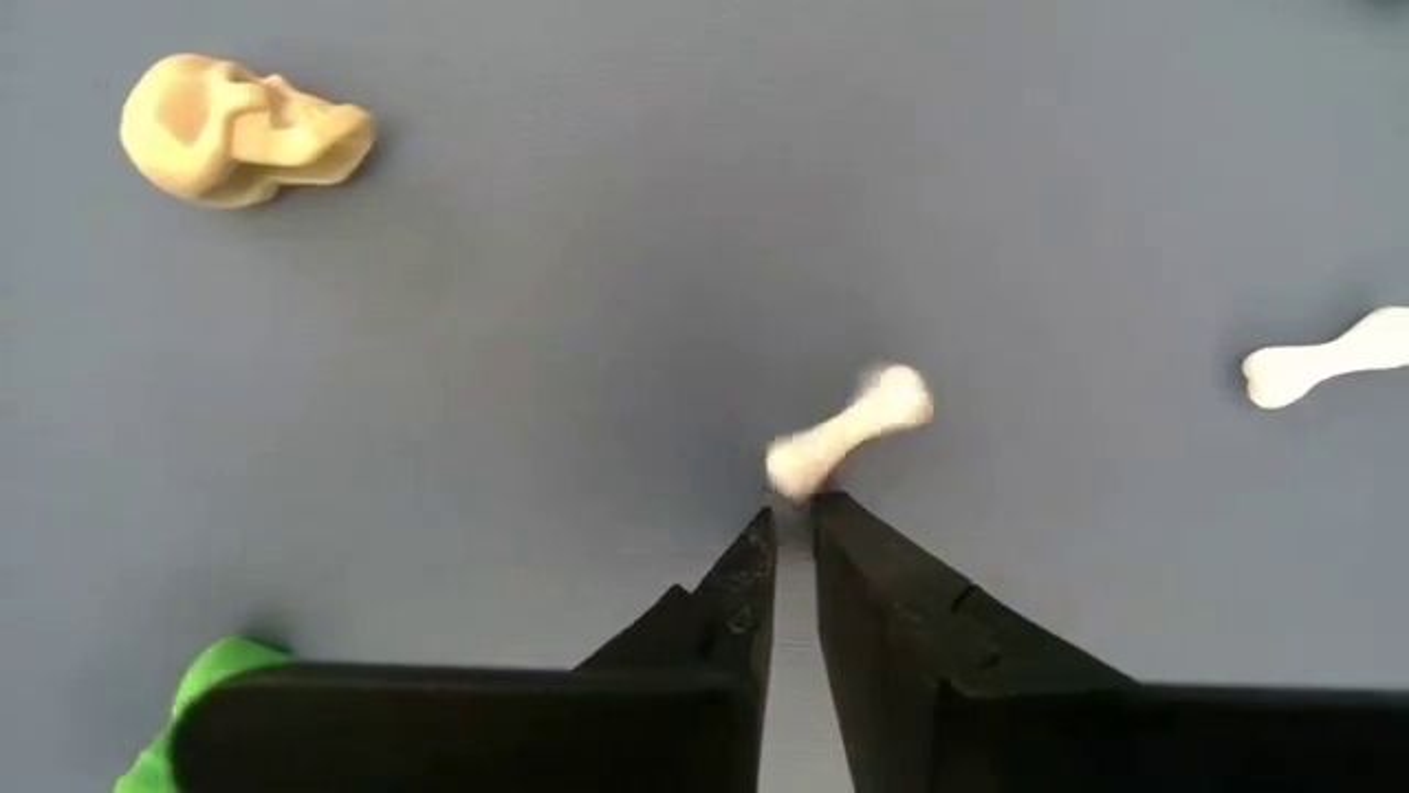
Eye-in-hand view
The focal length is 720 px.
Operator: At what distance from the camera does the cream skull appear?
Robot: Approximately 0.078 metres.
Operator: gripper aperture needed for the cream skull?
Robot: Approximately 0.016 metres.
